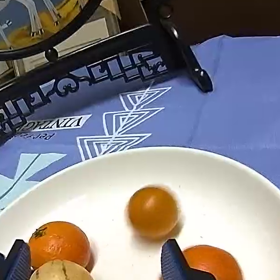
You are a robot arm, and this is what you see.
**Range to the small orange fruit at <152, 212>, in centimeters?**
approximately 18.3 centimeters

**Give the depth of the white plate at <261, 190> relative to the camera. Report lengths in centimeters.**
approximately 16.5 centimeters

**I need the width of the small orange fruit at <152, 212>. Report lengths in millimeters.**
approximately 34 millimeters

